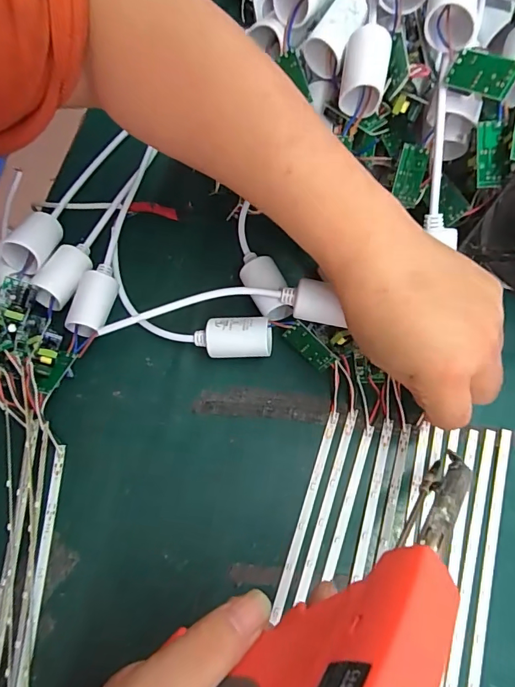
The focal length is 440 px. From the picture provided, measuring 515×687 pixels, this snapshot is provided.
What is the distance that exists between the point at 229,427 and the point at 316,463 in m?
0.064

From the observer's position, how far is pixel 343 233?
22.6 centimetres

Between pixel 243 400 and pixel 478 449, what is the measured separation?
0.162 meters

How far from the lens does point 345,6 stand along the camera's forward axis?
280 millimetres

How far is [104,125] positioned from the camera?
37.9 centimetres

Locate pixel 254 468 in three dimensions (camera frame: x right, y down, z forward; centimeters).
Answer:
(-0.2, 8.4, 29.2)

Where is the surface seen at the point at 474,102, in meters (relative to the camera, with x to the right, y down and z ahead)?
(0.131, -0.146, 0.264)

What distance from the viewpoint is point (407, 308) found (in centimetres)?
22.3

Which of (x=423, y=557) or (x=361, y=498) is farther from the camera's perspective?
(x=361, y=498)

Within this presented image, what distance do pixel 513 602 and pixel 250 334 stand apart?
0.230 metres

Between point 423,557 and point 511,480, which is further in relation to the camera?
point 511,480

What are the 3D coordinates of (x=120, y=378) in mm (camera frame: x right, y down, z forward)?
(-99, 25, 315)

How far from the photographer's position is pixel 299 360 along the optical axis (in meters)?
0.313

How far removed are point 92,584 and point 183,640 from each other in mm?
120

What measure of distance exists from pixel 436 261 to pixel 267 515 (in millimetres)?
185

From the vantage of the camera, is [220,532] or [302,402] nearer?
[220,532]

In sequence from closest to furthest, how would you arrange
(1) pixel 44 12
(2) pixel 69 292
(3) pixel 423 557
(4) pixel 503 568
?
(3) pixel 423 557 < (1) pixel 44 12 < (4) pixel 503 568 < (2) pixel 69 292

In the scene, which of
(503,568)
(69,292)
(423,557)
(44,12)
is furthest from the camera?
(69,292)

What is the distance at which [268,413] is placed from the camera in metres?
0.304

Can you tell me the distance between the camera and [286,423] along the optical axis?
301 millimetres

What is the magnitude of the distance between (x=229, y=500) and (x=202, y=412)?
0.202 feet

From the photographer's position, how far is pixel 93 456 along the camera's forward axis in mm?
296

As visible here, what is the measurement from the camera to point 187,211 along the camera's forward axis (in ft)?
1.189
